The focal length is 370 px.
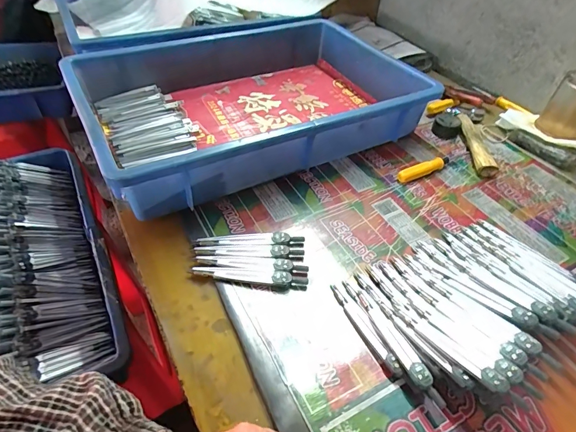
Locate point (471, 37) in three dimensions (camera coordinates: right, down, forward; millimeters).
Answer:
(314, -305, 626)

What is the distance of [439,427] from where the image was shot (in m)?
0.269

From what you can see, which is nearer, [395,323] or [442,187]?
[395,323]

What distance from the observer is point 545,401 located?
28.6cm

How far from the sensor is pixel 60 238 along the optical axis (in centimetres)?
52.4

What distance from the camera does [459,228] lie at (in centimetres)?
41.0

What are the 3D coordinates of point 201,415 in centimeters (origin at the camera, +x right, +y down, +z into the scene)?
(-6.4, 14.6, 26.8)

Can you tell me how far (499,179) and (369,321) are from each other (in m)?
0.295

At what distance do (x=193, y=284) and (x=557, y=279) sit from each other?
13.08 inches

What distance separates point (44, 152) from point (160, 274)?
0.419 meters

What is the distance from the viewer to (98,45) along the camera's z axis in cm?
53.4

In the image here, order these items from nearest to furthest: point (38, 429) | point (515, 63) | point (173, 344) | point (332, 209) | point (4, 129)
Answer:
point (38, 429)
point (173, 344)
point (332, 209)
point (515, 63)
point (4, 129)

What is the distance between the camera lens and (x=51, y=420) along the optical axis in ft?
0.790

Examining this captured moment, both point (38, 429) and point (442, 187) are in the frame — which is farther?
point (442, 187)

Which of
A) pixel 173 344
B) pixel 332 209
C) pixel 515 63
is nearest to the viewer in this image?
pixel 173 344

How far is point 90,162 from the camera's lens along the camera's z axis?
1.464m

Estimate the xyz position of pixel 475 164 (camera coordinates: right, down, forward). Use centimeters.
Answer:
(24.6, -6.8, 47.9)

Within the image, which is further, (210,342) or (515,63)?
(515,63)

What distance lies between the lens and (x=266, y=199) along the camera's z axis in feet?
1.392

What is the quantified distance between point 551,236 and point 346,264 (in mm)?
241

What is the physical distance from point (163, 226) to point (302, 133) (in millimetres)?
179

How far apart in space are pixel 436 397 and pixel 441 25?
2.159 feet

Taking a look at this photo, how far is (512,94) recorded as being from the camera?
0.599 meters
